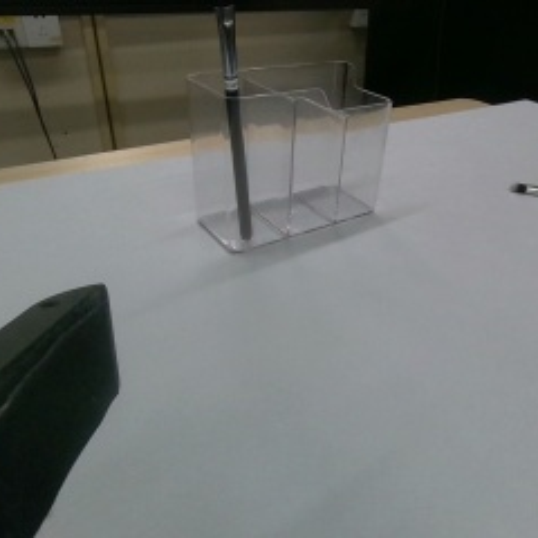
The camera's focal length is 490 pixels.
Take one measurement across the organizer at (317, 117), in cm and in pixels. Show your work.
True span ≈ 13.2 cm
Edge pixels: (192, 163), (382, 149)
Span in pixels = √((382 − 192)² + (163 − 149)²) = 191 px
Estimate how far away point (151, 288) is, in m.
0.283
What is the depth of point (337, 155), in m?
0.324
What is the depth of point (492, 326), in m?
0.270
